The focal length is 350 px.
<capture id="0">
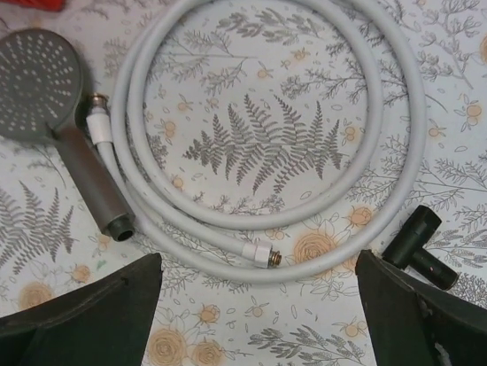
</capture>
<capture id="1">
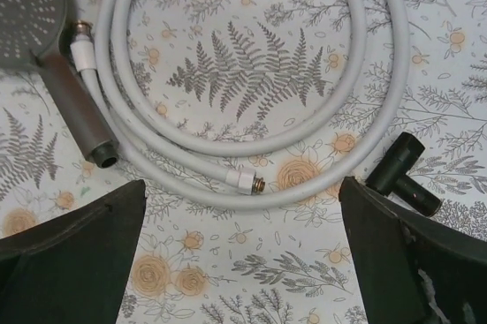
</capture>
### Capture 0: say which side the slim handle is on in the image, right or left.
left

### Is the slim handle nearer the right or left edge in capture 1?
left

